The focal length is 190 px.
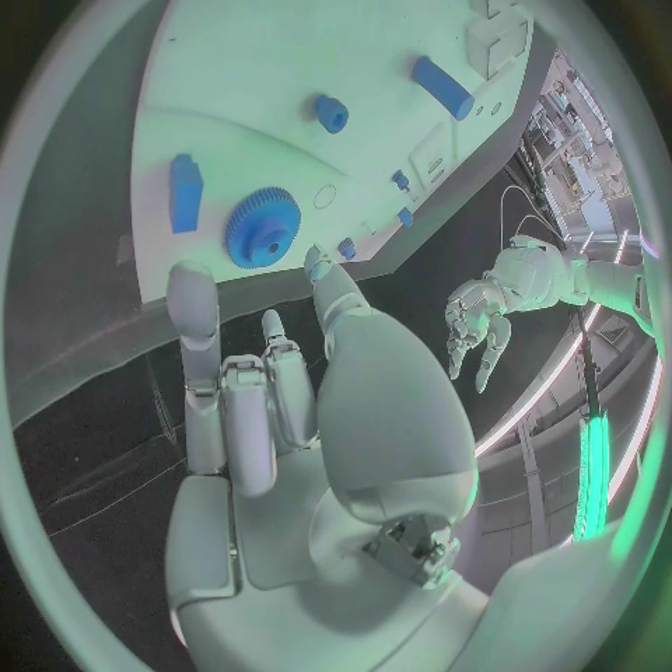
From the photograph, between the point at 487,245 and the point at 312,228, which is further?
the point at 487,245

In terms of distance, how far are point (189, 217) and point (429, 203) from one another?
0.411m

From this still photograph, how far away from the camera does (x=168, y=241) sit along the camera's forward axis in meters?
0.086

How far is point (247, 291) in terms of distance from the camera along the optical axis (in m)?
0.209

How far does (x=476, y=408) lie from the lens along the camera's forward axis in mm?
964

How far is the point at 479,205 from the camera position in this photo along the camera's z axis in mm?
510

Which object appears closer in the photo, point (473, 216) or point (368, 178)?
point (368, 178)

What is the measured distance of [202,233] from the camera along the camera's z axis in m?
0.102

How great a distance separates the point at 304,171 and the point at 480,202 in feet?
2.512

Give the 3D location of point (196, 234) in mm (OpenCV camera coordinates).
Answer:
(-87, -53, 99)

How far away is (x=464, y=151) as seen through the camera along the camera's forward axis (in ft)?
0.632

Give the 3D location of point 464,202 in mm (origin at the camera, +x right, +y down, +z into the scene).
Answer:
(460, -365, 487)

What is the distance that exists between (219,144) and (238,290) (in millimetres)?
142

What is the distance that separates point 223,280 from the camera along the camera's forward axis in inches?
6.12

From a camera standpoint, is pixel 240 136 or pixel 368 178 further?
pixel 368 178

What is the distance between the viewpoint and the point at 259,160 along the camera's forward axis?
0.089 m

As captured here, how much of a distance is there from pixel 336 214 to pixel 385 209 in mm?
101
